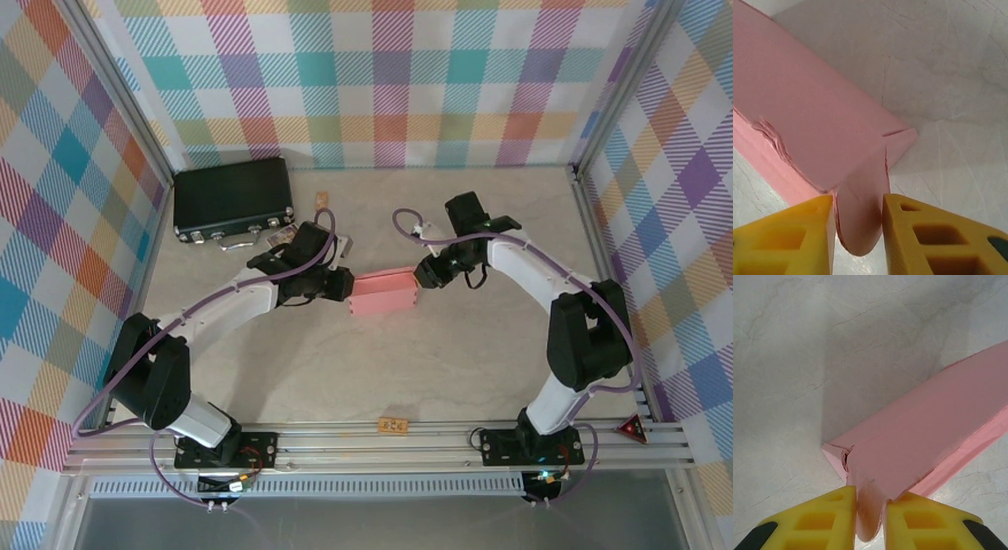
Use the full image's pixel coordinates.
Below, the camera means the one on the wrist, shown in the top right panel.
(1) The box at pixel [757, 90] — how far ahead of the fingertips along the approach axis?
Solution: About 2.7cm along the axis.
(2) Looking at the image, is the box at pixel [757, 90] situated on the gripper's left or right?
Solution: Left for the box at pixel [757, 90].
